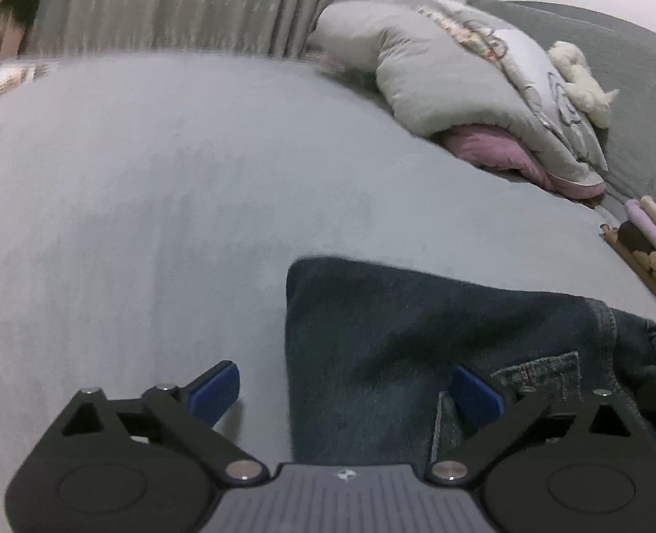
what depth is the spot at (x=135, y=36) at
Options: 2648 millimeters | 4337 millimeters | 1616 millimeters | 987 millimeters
1616 millimeters
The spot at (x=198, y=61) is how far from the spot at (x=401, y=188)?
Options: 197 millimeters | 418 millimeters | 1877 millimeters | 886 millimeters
886 millimeters
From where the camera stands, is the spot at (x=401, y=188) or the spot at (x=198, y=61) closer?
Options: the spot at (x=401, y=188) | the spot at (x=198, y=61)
the spot at (x=401, y=188)
